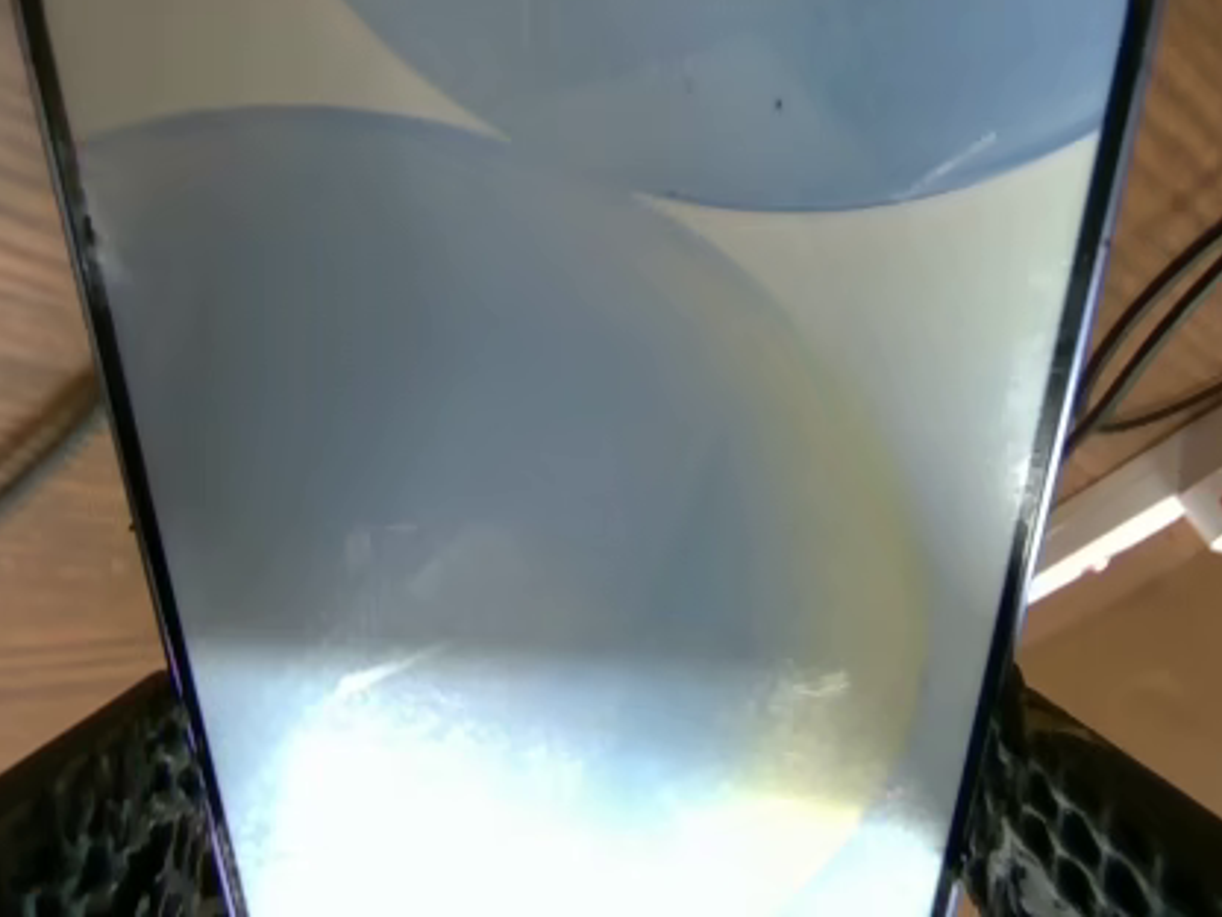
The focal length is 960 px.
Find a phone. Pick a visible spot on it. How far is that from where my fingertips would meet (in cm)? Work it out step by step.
Where the fingertips would meet: at (597, 728), depth ≈ 9.5 cm
Phone: at (588, 163), depth ≈ 6.5 cm
Forward = object depth − fingertip depth = 6.5 − 9.5 = -3.0 cm
Right of the fingertips ≈ 0.0 cm
Down from the fingertips ≈ -4.9 cm
Straight-line distance = √(forward² + right² + down²) = √((-3.0)² + 0.0² + (-4.9)²) = 5.7 cm
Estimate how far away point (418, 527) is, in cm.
7.7
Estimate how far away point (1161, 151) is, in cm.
23.0
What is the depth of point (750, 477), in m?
0.07
